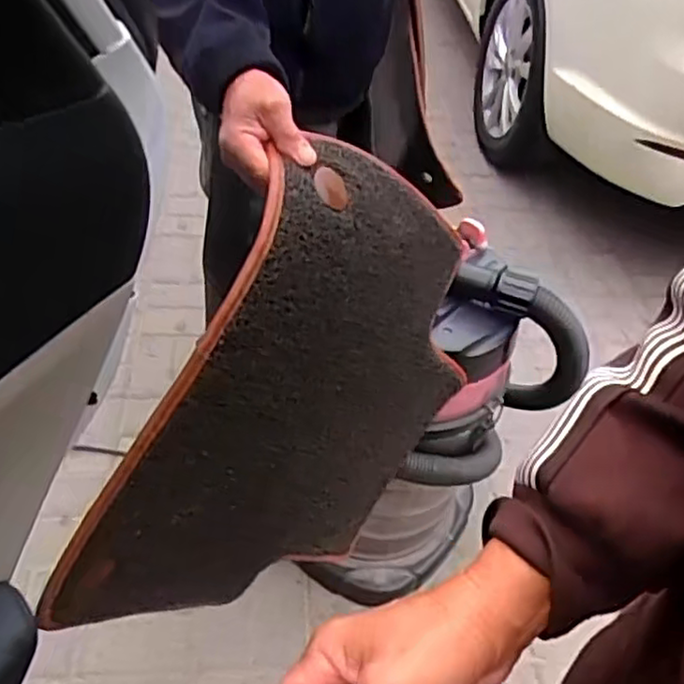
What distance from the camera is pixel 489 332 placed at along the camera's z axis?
967 millimetres

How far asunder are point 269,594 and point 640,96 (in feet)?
4.246

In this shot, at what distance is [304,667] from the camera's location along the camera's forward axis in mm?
326

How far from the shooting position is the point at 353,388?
2.367 ft

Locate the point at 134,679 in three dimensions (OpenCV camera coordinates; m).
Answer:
(-0.342, 0.556, 1.137)

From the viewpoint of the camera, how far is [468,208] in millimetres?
2260

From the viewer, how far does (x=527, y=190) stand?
2.148 m

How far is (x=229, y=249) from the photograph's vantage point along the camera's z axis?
1.078 meters

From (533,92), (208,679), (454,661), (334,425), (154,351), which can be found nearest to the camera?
(454,661)

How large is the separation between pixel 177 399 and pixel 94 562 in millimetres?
165

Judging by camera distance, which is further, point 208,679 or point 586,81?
point 586,81

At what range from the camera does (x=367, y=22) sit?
1.014 metres

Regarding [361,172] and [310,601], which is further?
[310,601]

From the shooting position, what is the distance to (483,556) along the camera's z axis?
1.093ft

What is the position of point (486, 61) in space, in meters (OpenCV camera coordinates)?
(0.474, -0.919, 2.262)

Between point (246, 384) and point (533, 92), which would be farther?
point (533, 92)

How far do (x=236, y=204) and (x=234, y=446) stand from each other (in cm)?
48.3

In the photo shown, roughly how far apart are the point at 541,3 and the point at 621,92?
57.8 centimetres

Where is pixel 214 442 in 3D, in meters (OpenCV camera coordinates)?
(-0.111, 0.087, 0.599)

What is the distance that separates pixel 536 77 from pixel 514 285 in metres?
1.334

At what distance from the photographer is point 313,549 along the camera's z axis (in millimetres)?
852

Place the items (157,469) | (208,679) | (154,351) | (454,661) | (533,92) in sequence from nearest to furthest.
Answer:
(454,661)
(157,469)
(208,679)
(154,351)
(533,92)

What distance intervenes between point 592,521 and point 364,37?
89.5 centimetres
